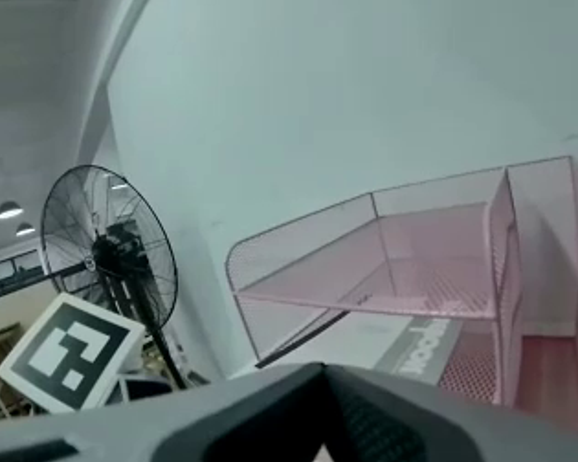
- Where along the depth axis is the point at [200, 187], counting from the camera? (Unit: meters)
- About 0.992 m
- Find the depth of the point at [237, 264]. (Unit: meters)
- About 0.273 m
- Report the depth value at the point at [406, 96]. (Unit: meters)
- About 0.428 m
